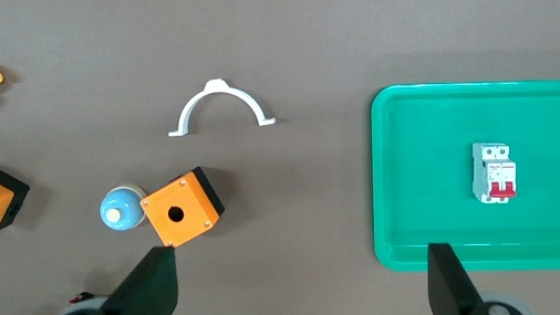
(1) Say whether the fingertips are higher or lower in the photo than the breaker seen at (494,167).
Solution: lower
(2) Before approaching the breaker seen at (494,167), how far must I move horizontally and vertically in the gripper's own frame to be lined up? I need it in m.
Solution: right 0.224 m, down 0.075 m
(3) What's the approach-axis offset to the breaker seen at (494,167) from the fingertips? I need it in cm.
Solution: 37.4 cm
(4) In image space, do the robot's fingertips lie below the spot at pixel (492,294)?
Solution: no
